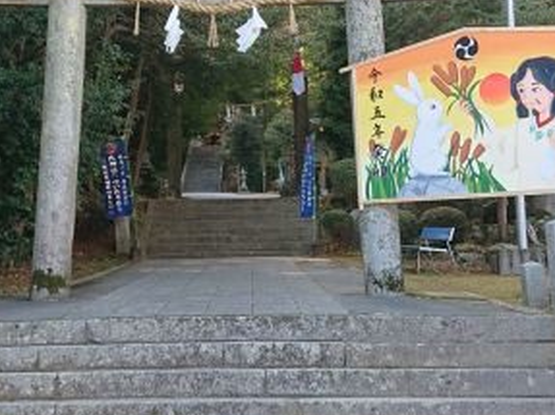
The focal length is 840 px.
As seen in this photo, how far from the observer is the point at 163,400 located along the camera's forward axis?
6.71 metres

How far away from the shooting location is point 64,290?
9983 mm

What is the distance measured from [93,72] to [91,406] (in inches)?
358

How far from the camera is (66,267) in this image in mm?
10068

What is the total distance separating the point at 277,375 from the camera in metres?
6.95

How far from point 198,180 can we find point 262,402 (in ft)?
120

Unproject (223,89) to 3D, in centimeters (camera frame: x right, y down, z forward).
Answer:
(-161, -348, 2436)

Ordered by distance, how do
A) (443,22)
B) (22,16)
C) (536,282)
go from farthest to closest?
1. (443,22)
2. (22,16)
3. (536,282)

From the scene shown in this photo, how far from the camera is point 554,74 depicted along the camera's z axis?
906 centimetres

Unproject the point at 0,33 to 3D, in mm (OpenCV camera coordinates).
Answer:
(-3943, -2473, 11540)

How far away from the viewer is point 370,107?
9.88 metres

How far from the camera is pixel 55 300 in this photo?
31.8ft

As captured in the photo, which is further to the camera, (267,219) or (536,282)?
(267,219)

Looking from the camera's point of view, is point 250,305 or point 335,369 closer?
point 335,369

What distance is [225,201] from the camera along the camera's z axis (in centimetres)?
2496

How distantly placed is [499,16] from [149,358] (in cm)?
1168

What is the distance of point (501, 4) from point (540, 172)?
8.47m

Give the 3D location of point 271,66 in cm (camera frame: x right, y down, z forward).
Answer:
(-18, -414, 2420)

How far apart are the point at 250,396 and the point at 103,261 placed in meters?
12.5

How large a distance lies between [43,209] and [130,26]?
7.15 meters

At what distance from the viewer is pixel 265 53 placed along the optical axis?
70.4 ft

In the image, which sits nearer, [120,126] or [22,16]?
[22,16]

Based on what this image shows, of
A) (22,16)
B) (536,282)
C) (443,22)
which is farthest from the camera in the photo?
(443,22)
